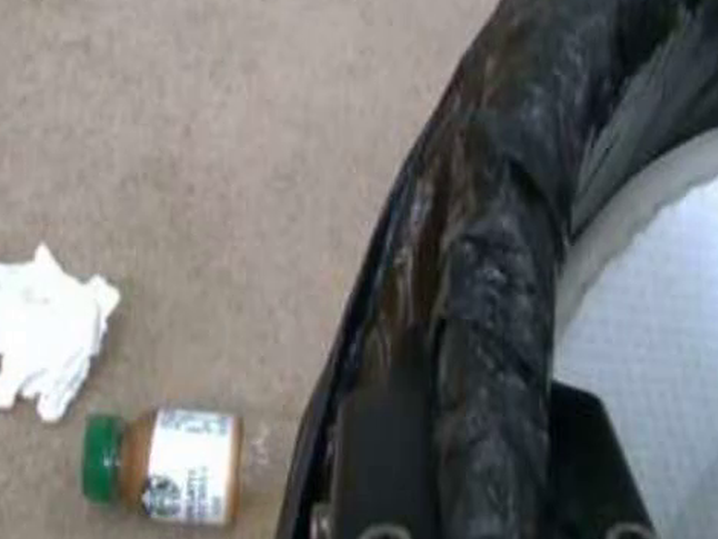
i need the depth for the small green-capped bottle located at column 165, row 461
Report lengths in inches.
approx. 17.3 inches
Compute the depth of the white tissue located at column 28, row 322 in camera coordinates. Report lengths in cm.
approx. 48.8 centimetres
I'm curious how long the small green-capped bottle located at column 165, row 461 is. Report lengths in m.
approx. 0.091 metres
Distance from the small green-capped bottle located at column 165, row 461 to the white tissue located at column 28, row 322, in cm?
approx. 13.1 centimetres
